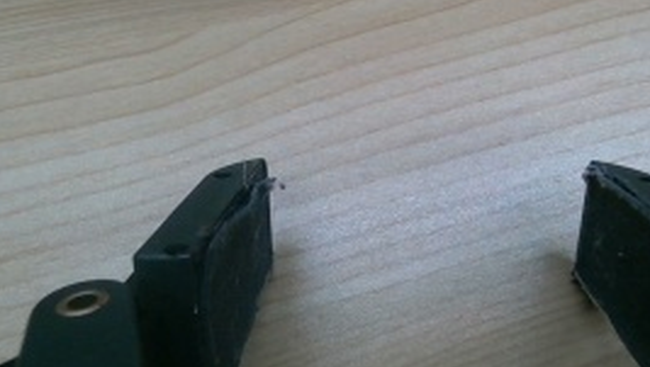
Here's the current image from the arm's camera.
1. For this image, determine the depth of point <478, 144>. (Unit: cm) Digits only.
11.7
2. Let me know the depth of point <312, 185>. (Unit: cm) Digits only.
11.6
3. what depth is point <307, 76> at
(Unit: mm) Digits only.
130
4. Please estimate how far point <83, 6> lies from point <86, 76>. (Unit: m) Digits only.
0.025
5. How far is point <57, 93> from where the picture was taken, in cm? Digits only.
13.3
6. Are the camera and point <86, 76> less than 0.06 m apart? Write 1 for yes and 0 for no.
0
